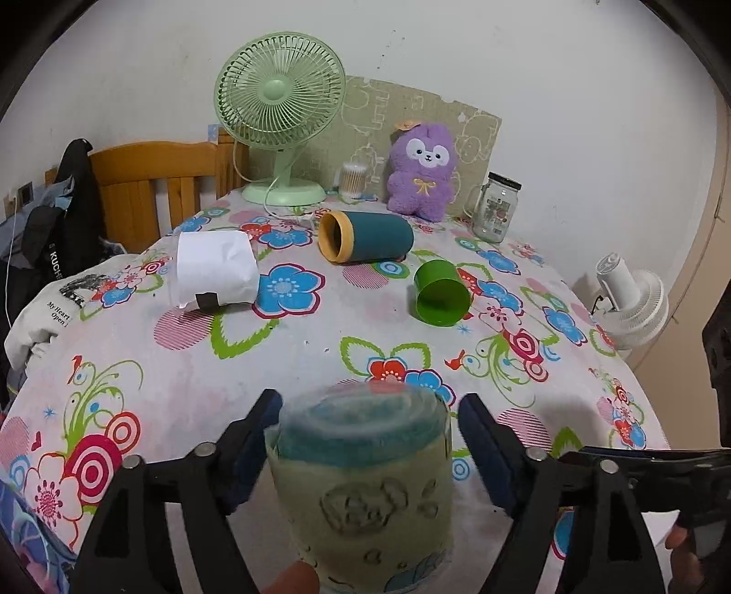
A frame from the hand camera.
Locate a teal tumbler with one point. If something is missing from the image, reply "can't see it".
(x=365, y=237)
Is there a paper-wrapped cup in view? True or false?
True
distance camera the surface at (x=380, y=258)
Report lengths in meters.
About 0.358 m
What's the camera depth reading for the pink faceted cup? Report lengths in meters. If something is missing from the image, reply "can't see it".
can't see it
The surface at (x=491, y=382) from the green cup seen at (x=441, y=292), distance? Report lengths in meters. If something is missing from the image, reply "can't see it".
About 0.099 m
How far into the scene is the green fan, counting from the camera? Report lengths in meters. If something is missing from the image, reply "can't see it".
About 0.336 m
